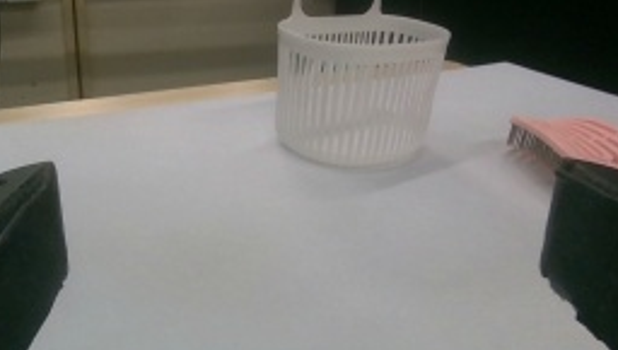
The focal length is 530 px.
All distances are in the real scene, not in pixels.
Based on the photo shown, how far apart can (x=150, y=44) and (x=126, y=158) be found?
1285mm

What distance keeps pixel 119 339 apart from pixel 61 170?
0.169 metres

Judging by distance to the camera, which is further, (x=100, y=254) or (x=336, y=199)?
(x=336, y=199)

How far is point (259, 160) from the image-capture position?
39.1 centimetres

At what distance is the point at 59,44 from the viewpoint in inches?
54.13

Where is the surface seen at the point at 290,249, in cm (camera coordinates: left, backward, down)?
(1.1, -29.7, 4.2)

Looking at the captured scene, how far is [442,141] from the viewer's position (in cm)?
46.0

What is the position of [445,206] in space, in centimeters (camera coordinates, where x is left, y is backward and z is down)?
(-9.0, -36.2, 2.1)

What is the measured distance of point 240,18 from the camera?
1.648 m

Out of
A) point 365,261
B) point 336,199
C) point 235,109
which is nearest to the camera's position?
point 365,261

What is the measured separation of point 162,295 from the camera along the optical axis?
0.251 m

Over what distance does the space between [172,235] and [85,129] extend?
0.167m

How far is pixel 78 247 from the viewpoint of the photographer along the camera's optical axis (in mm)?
275

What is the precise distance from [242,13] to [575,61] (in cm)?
98.2

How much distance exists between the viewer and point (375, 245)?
1.023 ft

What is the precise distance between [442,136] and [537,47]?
0.755 m

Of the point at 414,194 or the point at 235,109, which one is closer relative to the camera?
the point at 414,194

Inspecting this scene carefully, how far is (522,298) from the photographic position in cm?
28.5

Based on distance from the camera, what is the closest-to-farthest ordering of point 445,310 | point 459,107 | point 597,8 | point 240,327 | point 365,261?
point 240,327, point 445,310, point 365,261, point 459,107, point 597,8

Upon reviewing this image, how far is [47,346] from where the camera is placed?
21.4 centimetres

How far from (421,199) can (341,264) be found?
101 millimetres

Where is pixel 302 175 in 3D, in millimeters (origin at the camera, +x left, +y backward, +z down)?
(5, -378, 0)

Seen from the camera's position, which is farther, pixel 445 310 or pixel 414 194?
pixel 414 194
